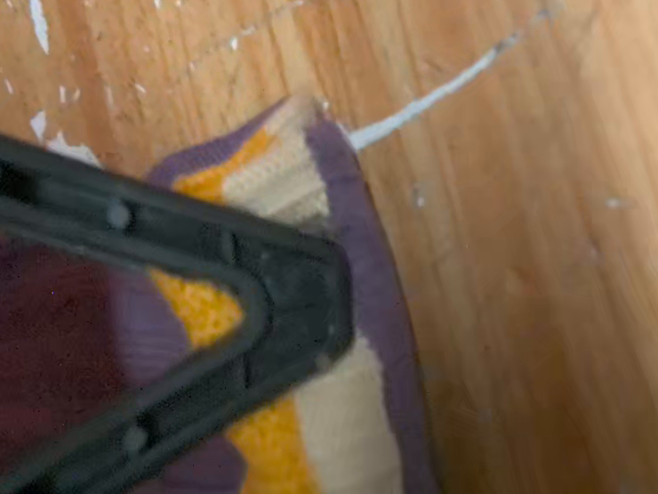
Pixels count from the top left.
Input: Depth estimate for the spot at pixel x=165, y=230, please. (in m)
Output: 0.077 meters
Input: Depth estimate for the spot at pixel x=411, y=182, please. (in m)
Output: 0.095 meters
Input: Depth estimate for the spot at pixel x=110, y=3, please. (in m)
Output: 0.126 meters
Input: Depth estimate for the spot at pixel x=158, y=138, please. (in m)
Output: 0.124 meters
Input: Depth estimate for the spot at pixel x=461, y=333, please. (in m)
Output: 0.095 meters
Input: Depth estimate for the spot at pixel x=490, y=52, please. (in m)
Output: 0.086 meters
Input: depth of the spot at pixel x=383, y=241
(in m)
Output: 0.098 meters
